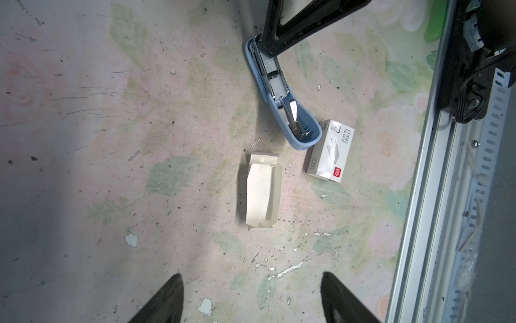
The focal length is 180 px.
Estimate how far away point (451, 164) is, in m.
0.237
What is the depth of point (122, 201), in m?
0.161
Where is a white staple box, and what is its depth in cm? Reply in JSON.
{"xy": [329, 151], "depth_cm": 18.2}
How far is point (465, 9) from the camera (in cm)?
22.1
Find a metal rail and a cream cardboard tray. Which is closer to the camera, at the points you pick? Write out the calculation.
Metal rail: pixel (433, 196), depth ≈ 23.5 cm
Cream cardboard tray: pixel (262, 192), depth ≈ 18.7 cm
Depths: 18.7 < 23.5
Closer to the camera: cream cardboard tray
